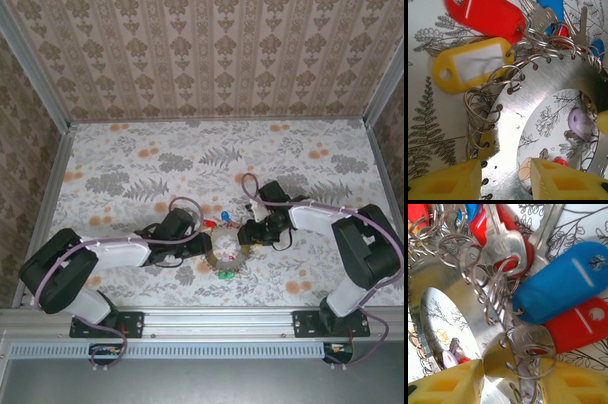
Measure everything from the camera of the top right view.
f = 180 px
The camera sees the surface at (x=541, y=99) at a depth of 12.3cm.
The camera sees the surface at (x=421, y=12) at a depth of 7.8cm.
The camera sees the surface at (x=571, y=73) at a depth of 13.6cm.
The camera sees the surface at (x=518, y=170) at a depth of 12.5cm.
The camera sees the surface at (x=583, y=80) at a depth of 14.5cm.
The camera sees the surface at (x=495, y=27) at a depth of 9.9cm.
